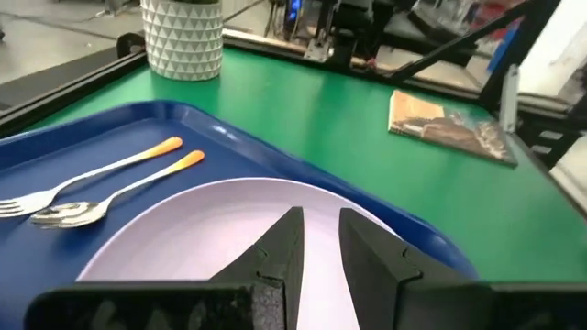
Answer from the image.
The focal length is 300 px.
Could you check which is nearer to the camera, point (x=457, y=302) or the fork located at (x=38, y=200)?
point (x=457, y=302)

From the camera, how far is point (x=388, y=273)?
roughly 6.3 centimetres

Figure out whether point (x=235, y=208) or point (x=365, y=224) is nearer the camera.
point (x=365, y=224)

What's the as-the-crow-flies distance from the fork located at (x=38, y=200) to point (x=432, y=236)?
roughly 37.4 centimetres

How far from the camera would you say point (x=216, y=46) is?
roughly 56.2 centimetres

If I'm looking through this camera, how far away is point (x=310, y=270)?
roughly 25.4 centimetres

Estimate the camera's range to point (x=432, y=236).
roughly 29.9 centimetres

how far away is point (x=457, y=302) from point (x=388, y=273)
roughly 2.2 centimetres

